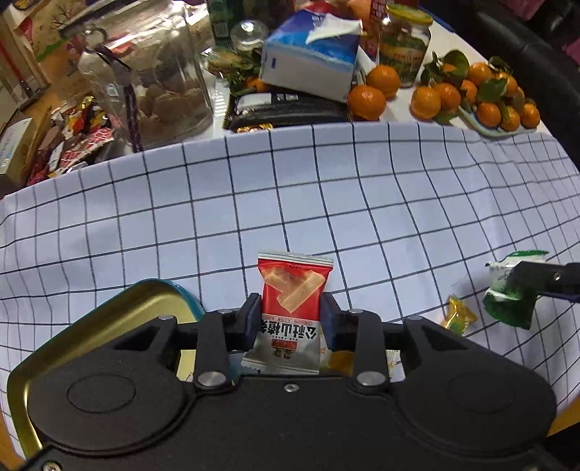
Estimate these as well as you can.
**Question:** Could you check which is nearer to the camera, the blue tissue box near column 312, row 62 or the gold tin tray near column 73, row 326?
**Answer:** gold tin tray

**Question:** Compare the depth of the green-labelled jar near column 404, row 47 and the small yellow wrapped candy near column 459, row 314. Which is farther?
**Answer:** green-labelled jar

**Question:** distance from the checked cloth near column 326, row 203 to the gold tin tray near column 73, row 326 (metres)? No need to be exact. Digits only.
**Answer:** 0.27

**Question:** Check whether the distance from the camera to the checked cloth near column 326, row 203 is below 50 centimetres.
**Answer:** yes

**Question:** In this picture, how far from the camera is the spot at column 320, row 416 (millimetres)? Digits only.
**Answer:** 49

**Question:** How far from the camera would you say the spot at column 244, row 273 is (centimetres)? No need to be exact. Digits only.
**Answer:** 23

